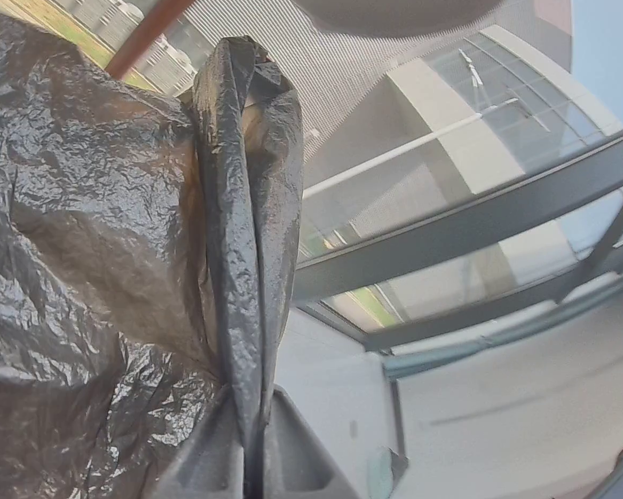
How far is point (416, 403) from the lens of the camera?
2789 millimetres

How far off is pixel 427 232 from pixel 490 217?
0.234 metres

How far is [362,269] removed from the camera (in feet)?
3.560

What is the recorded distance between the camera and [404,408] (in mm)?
2823

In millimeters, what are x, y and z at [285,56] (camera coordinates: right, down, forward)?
(-37, -397, 503)

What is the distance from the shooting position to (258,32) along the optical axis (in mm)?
448

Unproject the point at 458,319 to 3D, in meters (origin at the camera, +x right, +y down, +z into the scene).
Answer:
(1.202, 0.550, 2.167)

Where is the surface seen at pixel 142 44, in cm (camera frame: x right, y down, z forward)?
(-13.6, -18.1, 17.6)

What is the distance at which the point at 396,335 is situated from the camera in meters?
2.342

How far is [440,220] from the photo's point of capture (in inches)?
40.39

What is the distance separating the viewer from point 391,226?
1.084 m

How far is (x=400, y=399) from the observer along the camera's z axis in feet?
9.500

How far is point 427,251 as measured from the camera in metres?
1.007
